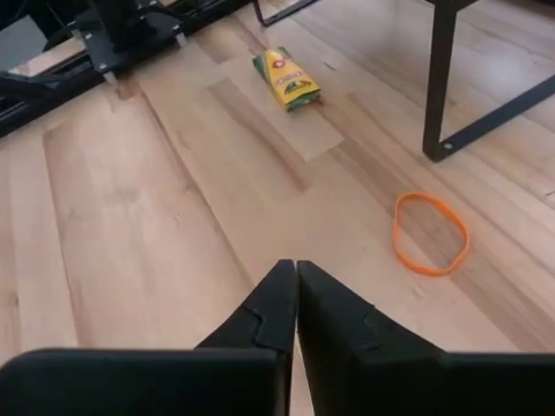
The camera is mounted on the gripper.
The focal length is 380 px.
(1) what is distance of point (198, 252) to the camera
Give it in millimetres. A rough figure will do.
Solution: 301mm
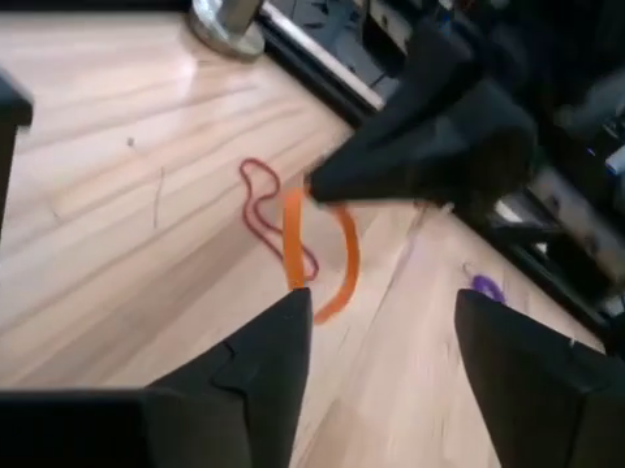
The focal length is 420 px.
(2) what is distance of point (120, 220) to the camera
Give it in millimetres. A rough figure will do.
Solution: 286mm
